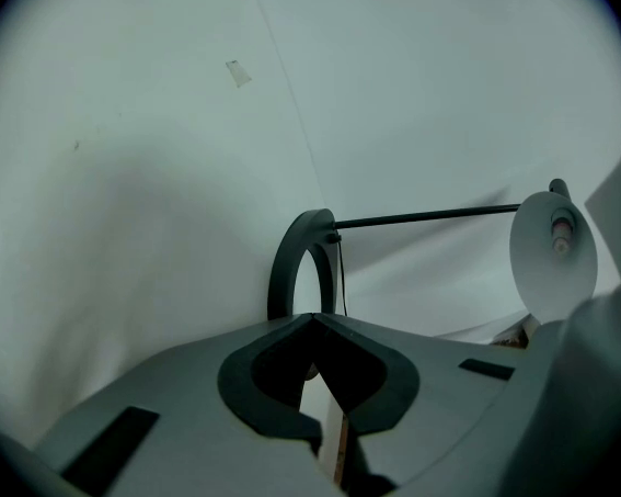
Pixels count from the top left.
less depth (the spot at (213, 180) vs the spot at (320, 83)): the spot at (213, 180)
distance between the spot at (319, 105) and the spot at (238, 149): 198 mm
the spot at (424, 169) camera range: 231 mm
the spot at (319, 105) depth: 196 mm
the spot at (213, 180) distance from the spot at (320, 83): 237 mm
the spot at (432, 234) or the spot at (238, 149) farther away: the spot at (432, 234)
3D dist the spot at (424, 169) to the spot at (432, 234): 147 mm
sensor-to-spot at (433, 229) distance: 302 mm
